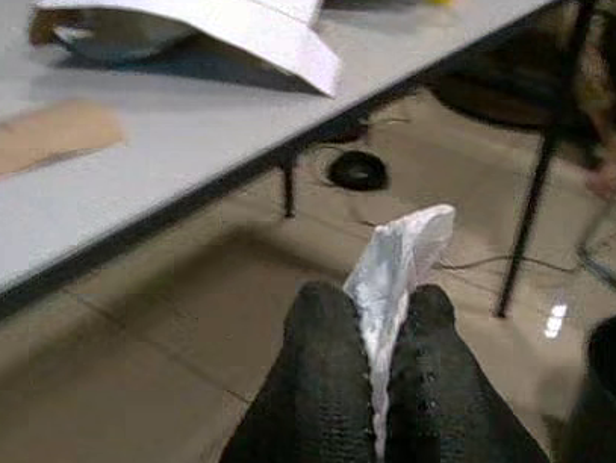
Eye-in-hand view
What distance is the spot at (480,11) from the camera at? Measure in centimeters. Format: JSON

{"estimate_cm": 55.9}

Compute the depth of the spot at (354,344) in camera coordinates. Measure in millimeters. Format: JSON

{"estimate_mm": 76}

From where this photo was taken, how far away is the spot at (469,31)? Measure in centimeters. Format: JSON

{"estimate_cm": 51.6}

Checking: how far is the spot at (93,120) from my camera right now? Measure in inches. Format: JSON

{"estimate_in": 14.0}

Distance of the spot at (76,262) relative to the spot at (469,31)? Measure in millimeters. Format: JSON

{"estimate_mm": 390}

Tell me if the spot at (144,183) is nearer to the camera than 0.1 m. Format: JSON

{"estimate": false}

